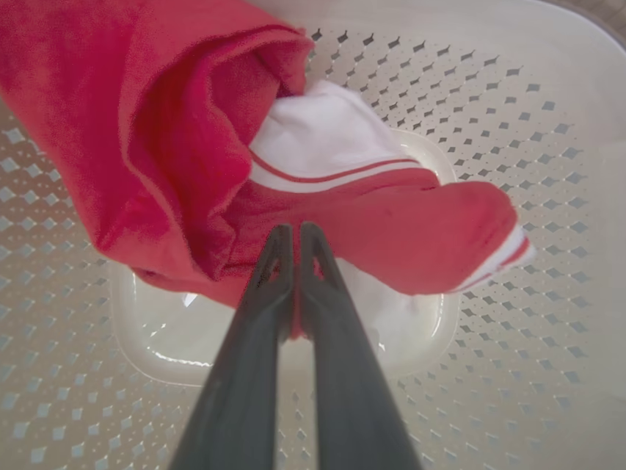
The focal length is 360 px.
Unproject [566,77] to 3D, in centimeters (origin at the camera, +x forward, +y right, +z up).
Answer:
(16.7, 12.0, 7.5)

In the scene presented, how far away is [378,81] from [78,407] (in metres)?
0.239

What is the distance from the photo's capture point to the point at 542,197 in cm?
21.3

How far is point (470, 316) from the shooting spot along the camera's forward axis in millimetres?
271

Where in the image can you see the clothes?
(167, 128)

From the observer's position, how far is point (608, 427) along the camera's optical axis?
168 millimetres

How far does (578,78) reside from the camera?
16.3 cm

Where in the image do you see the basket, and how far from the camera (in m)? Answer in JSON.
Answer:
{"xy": [571, 106], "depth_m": 0.177}

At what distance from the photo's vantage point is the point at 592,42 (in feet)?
0.482

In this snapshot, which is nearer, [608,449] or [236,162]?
[236,162]

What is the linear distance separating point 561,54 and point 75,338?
28.4 cm

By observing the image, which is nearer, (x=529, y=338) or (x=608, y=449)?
(x=608, y=449)

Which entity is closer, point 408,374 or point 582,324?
point 582,324

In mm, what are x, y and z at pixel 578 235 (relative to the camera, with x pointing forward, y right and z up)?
(195, 142, 0)

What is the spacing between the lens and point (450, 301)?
280mm

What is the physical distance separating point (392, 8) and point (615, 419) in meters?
0.209

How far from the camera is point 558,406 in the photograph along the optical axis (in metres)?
0.193

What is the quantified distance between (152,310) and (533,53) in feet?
0.921

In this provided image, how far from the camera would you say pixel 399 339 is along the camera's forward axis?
27.9 centimetres
